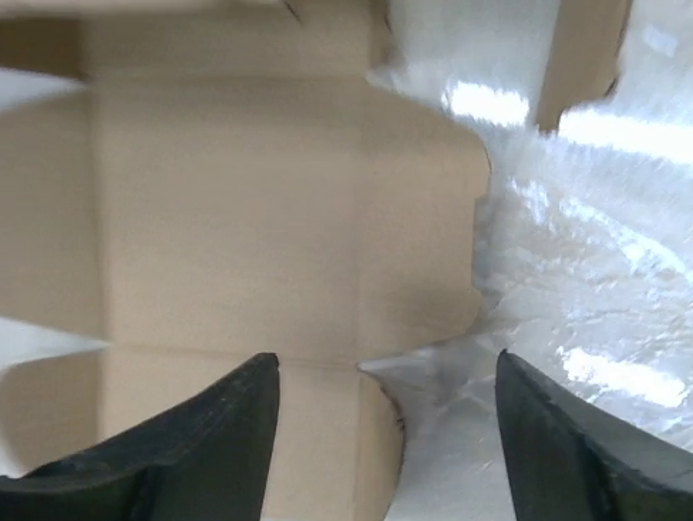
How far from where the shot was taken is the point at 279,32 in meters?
0.197

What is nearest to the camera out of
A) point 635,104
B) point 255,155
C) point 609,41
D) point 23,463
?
point 609,41

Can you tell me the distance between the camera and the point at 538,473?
10.2cm

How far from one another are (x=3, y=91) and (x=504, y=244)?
0.643 feet

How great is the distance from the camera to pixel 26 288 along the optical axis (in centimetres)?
22.5

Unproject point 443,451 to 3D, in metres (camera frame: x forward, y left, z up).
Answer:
(0.201, -0.036, -0.071)

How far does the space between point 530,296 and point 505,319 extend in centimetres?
1.1

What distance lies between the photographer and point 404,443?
0.204m

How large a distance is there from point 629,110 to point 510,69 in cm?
4.0

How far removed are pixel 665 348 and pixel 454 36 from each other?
12.4cm

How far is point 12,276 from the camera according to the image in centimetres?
22.4

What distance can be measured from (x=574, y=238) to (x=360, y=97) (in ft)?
0.281

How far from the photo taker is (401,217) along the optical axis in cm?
19.4

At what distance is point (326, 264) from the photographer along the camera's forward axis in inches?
7.99

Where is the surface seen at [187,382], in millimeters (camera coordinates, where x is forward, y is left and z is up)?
(222, 62, -48)

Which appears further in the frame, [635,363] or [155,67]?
[155,67]

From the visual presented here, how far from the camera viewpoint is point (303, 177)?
20.1 centimetres

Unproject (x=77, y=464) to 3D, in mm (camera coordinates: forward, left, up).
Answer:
(77, 36, -28)

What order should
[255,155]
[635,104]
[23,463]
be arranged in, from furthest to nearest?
[23,463]
[255,155]
[635,104]

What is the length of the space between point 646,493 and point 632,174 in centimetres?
14.1

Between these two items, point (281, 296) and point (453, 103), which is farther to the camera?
point (281, 296)

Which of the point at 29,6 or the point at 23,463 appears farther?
the point at 23,463

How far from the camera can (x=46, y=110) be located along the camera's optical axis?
0.728 ft
